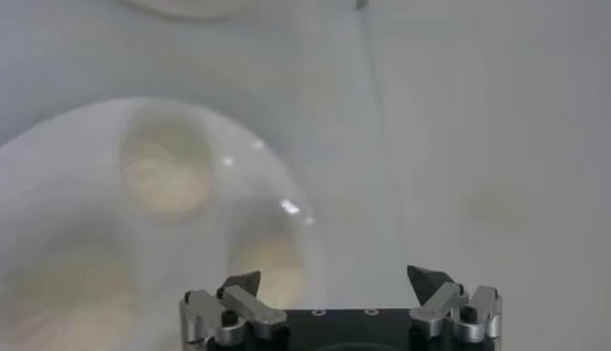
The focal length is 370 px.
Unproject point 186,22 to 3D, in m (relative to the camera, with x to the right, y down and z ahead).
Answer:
(-0.129, -0.166, 0.409)

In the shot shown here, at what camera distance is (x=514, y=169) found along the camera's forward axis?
439mm

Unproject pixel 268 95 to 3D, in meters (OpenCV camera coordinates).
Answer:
(-0.047, -0.100, 0.466)

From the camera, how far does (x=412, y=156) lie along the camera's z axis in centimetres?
54.0

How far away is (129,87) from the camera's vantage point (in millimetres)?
349

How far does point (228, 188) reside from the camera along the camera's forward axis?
38.2 centimetres

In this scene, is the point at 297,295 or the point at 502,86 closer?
the point at 297,295

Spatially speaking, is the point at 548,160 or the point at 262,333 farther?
the point at 548,160

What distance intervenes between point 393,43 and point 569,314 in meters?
0.43

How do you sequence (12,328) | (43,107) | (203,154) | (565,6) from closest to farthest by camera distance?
1. (12,328)
2. (43,107)
3. (203,154)
4. (565,6)

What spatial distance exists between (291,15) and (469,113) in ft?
0.93

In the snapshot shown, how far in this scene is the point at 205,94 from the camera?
40.4 cm

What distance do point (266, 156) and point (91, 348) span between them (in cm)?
24.3

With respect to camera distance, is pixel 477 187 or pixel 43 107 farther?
pixel 477 187

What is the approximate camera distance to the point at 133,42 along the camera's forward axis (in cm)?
36.3

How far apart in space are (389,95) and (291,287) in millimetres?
336

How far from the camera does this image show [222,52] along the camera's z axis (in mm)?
433

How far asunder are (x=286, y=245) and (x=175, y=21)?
268mm

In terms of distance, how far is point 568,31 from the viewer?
40.7cm

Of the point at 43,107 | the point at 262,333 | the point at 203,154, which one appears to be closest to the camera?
the point at 262,333

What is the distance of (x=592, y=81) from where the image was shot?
388mm

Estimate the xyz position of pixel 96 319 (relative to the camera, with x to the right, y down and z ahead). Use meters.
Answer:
(-0.160, 0.111, 0.281)

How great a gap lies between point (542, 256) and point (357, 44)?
1.364ft
